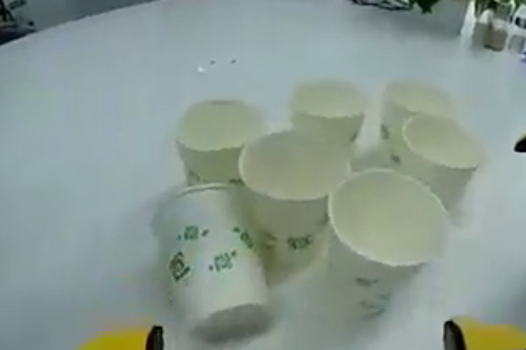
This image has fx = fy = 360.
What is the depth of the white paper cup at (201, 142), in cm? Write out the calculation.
Real size ≈ 5.4 cm
Opposite edges: (176, 142), (247, 142)
Size in pixels = 247 − 176 = 71 px
Distance from the camera = focal length × real size ÷ size in pixels = 360 × 5.4 ÷ 71 = 27.4 cm
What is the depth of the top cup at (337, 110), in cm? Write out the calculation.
Real size ≈ 6.6 cm
Opposite edges: (291, 98), (363, 118)
Size in pixels = √((363 − 291)² + (118 − 98)²) = 75 px
Distance from the camera = focal length × real size ÷ size in pixels = 360 × 6.6 ÷ 75 = 31.7 cm
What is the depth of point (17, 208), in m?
0.282
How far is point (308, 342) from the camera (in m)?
0.218
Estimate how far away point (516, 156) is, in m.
0.406
